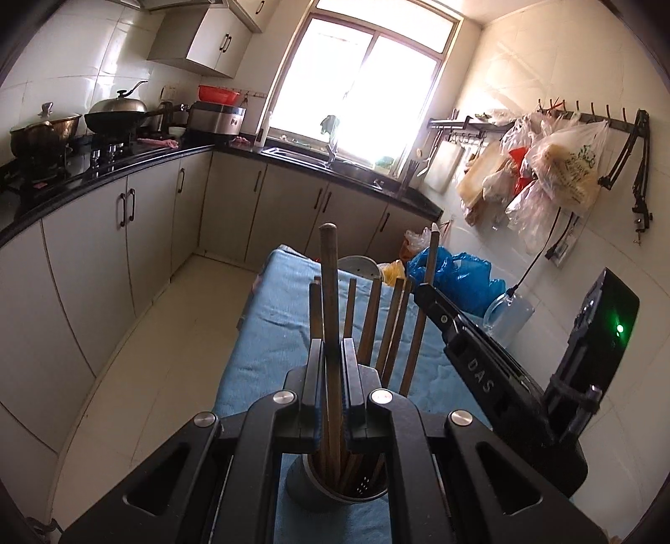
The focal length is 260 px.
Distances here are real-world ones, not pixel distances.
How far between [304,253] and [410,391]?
1.313 metres

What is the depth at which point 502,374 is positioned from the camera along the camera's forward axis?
0.298 ft

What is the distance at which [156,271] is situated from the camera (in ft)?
3.533

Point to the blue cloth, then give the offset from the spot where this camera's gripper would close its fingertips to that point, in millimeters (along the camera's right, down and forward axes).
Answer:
(272, 335), offset (-90, 49, 245)

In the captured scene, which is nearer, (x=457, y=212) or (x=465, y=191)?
(x=465, y=191)

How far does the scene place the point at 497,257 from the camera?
35.83 inches

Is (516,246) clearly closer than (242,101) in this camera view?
Yes

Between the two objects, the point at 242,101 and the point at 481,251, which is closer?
the point at 481,251

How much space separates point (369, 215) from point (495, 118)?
909 millimetres

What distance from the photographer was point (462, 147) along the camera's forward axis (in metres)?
1.303

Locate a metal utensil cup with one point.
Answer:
[335,488]

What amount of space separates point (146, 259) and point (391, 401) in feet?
4.018

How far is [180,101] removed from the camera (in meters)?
1.225

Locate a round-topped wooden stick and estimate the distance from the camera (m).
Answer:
(329, 285), 0.127 m

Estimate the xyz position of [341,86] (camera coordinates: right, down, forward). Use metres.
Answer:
(0.065, -1.472, 1.556)

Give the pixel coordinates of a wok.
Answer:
[117,115]

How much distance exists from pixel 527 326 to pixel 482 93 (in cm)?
150.2

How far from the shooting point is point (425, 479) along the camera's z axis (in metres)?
0.045

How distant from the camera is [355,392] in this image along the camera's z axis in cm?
8.5

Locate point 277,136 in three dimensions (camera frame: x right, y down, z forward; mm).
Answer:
(-430, -1116, 1742)

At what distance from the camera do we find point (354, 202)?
143.8 cm
